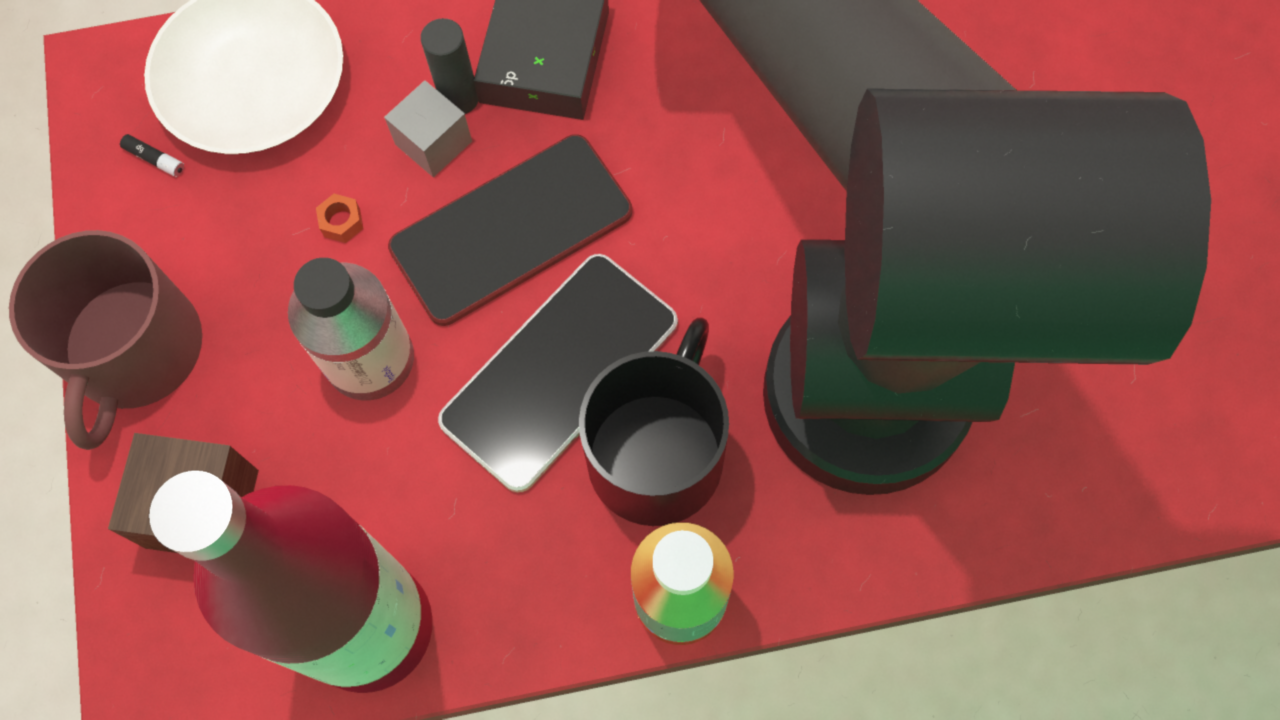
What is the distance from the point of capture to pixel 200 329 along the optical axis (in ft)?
2.700

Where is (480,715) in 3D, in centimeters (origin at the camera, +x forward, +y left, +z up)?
(163.5, 19.8, -44.2)

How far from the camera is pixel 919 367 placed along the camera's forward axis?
576 mm

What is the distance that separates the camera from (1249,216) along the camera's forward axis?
83.9cm

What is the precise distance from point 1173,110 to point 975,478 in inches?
15.15

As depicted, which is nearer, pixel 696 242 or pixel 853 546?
pixel 853 546

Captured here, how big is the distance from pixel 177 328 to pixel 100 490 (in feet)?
0.361

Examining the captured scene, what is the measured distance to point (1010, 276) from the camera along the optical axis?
42.2 centimetres

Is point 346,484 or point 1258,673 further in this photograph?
point 1258,673

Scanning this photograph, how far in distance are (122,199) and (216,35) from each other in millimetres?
129

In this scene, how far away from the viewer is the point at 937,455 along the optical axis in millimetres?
755

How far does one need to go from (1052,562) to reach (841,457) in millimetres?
140

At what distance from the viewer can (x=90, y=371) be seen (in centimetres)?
74.4

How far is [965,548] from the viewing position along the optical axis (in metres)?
0.772

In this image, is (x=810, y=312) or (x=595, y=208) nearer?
(x=810, y=312)

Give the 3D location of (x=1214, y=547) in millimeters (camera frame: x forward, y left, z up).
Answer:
(769, -336, -110)

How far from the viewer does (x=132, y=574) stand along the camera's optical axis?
30.54 inches
